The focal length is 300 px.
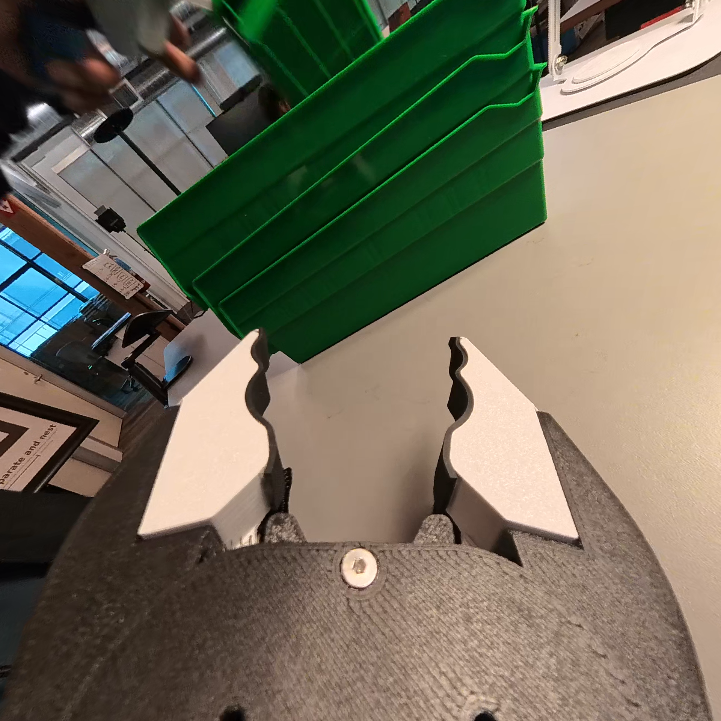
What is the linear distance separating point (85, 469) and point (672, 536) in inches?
140.14

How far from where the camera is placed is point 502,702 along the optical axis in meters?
0.038

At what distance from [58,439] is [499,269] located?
0.808 m

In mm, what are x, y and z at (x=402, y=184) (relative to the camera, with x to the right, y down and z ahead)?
(29, -123, 211)

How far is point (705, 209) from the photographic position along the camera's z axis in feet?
0.579

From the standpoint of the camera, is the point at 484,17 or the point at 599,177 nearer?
the point at 484,17

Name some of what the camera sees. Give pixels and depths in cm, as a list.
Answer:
- white stand (624, 50): 34.7 cm

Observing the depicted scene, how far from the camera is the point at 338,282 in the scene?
0.257 metres

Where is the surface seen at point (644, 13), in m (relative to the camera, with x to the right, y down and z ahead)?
(1.001, -1.220, 1.064)

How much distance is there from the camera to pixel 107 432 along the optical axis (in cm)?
318.6

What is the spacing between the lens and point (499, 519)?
62 millimetres

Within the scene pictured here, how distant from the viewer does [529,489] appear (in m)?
0.068

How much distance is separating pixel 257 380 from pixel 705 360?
0.188m

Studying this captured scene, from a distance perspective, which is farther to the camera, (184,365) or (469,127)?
(184,365)

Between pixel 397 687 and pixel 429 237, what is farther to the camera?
pixel 429 237

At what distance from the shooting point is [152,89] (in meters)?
4.763

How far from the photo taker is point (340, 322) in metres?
0.290
